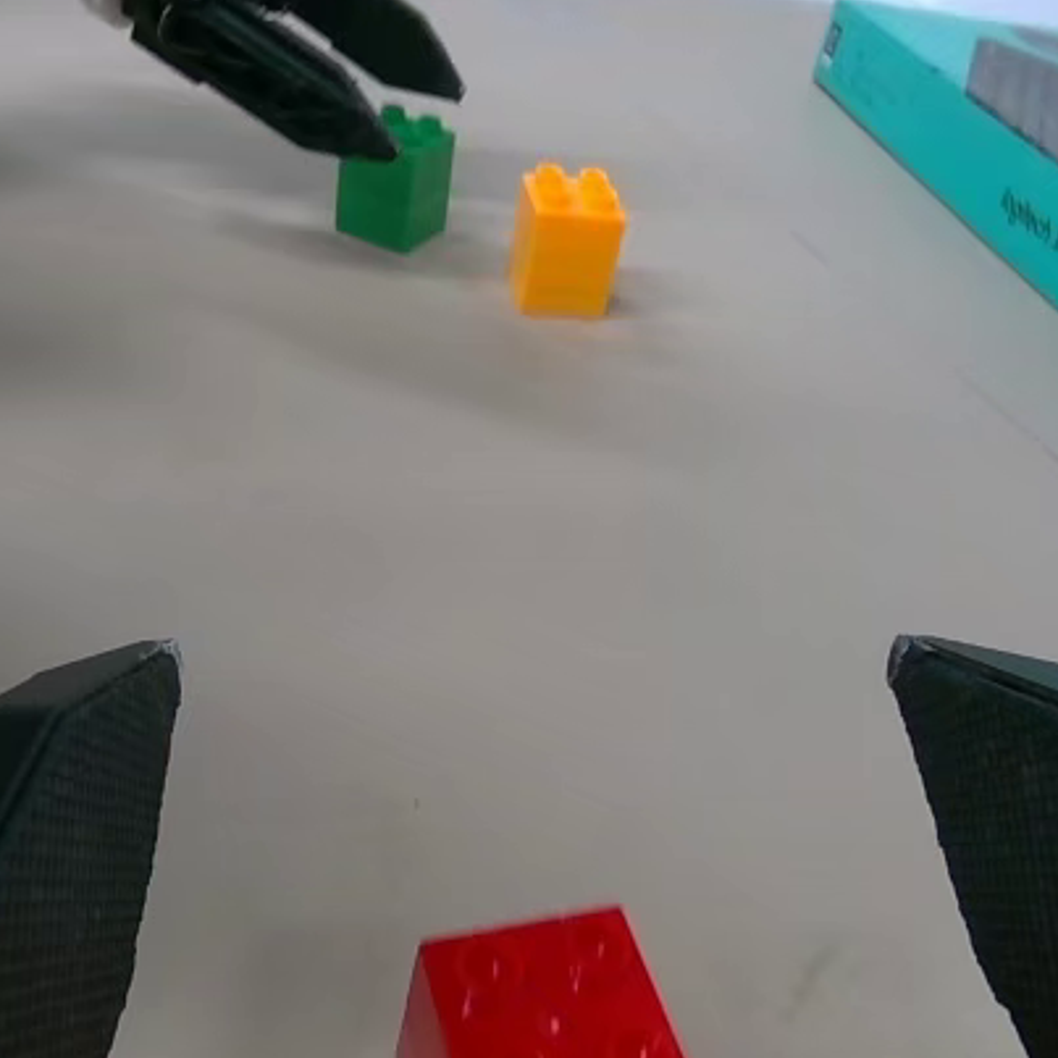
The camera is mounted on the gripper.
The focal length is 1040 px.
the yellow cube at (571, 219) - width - 0.033 m
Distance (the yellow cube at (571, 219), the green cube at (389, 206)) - 0.064 m
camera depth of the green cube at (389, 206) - 0.346 m
